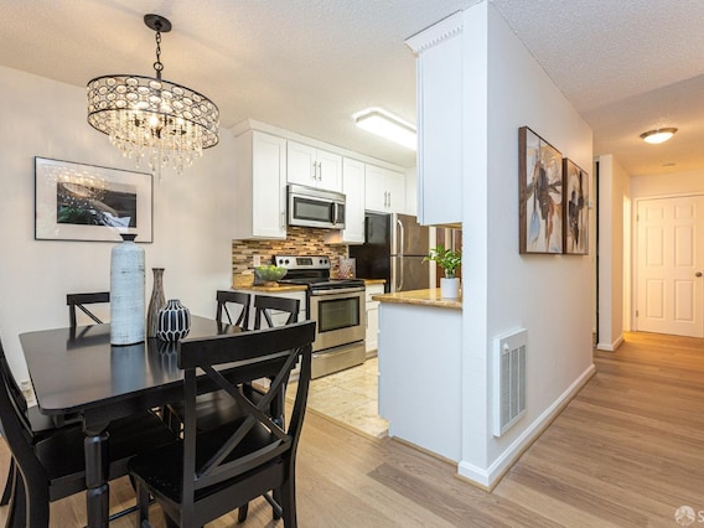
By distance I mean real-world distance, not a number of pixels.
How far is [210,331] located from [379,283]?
101 inches

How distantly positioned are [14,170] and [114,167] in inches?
23.4

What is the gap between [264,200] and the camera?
367 centimetres

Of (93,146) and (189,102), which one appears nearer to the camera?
(189,102)

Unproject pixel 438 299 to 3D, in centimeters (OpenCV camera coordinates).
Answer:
(52, 21, 227)

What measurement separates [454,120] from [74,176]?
2.70 m

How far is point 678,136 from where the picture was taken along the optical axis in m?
3.79

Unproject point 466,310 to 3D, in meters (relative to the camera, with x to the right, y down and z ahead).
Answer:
(0.59, 0.24, 1.94)

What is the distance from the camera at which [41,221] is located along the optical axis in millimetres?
2700

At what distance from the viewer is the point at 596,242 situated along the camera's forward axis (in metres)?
4.72

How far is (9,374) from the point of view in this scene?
1415mm

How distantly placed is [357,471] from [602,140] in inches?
160

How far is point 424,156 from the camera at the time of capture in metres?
2.18

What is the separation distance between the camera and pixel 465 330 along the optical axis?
195 centimetres

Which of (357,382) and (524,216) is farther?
(357,382)

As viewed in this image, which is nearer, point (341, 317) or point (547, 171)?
point (547, 171)

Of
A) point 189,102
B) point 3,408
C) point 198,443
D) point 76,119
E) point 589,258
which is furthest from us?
point 589,258

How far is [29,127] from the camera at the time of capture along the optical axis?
2673mm

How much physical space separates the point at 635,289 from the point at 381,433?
5400 mm

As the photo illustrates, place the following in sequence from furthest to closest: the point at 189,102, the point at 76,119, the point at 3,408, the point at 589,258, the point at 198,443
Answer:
the point at 589,258
the point at 76,119
the point at 189,102
the point at 198,443
the point at 3,408

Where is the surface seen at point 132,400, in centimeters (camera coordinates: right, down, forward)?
(-69, 43, 121)

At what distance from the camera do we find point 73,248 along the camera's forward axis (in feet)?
9.33

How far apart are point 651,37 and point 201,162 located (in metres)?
3.44
